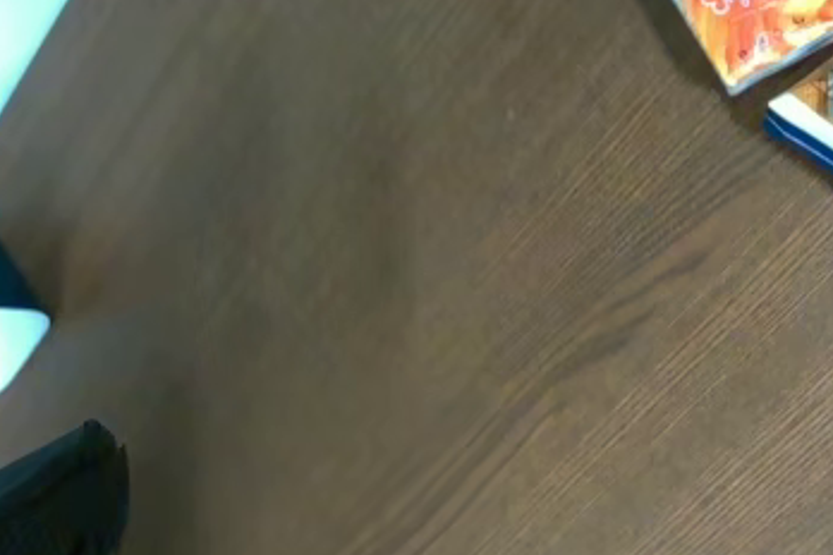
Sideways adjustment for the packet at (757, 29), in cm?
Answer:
right 10 cm
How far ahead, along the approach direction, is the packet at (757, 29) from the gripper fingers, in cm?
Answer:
approximately 24 cm
